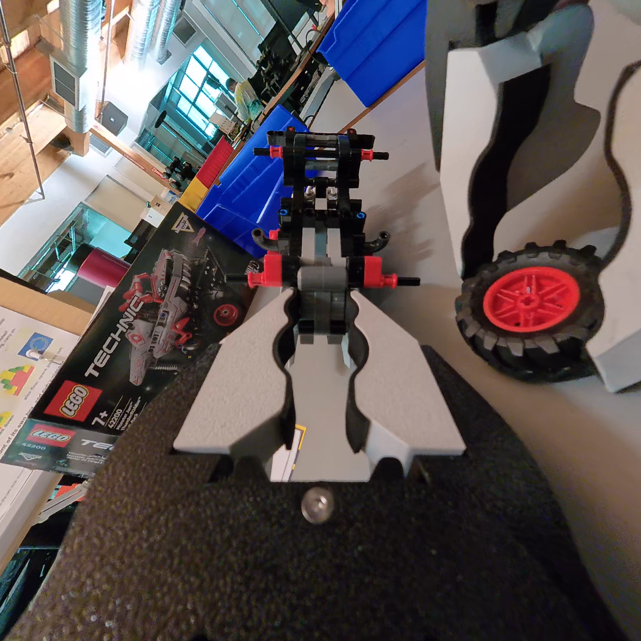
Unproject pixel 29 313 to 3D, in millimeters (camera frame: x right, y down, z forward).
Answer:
(-375, -9, 347)

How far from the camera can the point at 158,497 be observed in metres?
0.054

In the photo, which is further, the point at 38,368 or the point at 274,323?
the point at 38,368

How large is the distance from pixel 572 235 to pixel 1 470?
1.789ft

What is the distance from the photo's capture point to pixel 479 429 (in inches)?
2.68

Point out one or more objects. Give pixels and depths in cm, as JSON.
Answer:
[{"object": "instruction sheet", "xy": [20, 364], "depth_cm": 33.0}, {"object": "wheel", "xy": [530, 305], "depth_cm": 10.5}, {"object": "Lego set box", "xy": [132, 329], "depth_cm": 28.1}]

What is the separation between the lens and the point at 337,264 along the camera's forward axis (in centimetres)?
13.7

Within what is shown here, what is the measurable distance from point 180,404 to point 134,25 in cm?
787.0

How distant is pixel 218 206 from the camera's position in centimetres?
34.1

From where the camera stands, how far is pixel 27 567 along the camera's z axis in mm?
1451

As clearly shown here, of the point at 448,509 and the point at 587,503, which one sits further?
the point at 587,503

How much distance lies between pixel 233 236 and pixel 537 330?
1.293 feet

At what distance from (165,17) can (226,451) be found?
8.000 m

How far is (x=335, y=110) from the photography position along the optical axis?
57.3 cm

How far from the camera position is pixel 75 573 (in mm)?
45

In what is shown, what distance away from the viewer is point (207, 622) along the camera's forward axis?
38mm

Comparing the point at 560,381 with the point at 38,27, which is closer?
the point at 560,381

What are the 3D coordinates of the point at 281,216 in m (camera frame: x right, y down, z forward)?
(-0.024, -0.064, 0.166)
